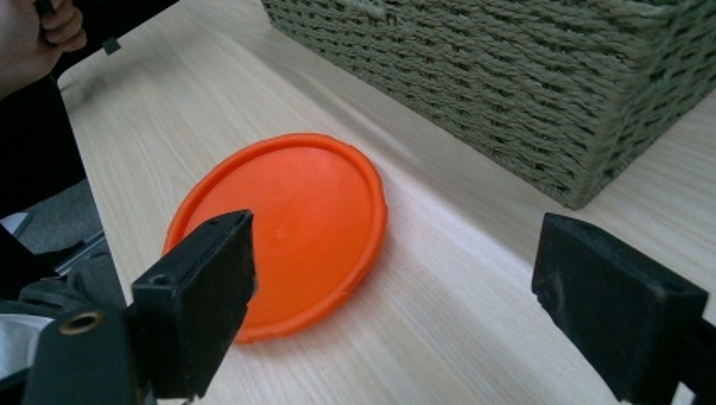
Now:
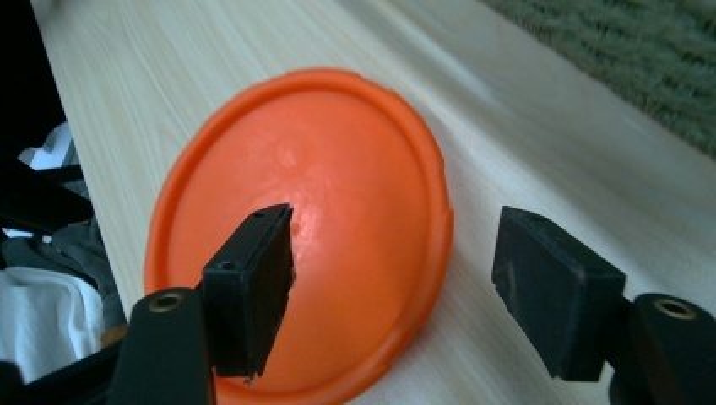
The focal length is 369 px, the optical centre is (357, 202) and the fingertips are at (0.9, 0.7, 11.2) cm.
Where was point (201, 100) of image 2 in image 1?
[210, 158]
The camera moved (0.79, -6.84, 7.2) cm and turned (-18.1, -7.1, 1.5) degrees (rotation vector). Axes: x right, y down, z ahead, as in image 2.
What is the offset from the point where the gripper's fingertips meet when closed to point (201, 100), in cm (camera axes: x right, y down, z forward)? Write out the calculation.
Same point in image 1: (210, 158)
Lens distortion: small
With the camera's turn undone = (210, 158) rotated by (18.1, 7.1, -1.5) degrees = (248, 39)
Disparity in y = 39 - 100 = -61 px
Pixels from centre = 39 - 202 = -163 px
Depth = (focal length * move down - pixels from centre * move ahead) / disparity = (369 * (-6.84) - (-163) * 7.2) / (-61) = (-2523.96 - (-1173.6)) / (-61) = -1350.36 / (-61) = 22.1 cm
Right of the camera = (x - centre x) * depth / focal length = (201 - 357) * 22.1 / 369 = -9.3 cm
Down from the camera = (y - centre y) * depth / focal length = (100 - 202) * 22.1 / 369 = -6.1 cm
Offset = (right, down, depth) - fingertips = (-9.3, -6.1, 22.1) - (0.9, 0.7, 11.2) = (-10.2, -6.8, 10.9) cm
Between the fingers? no
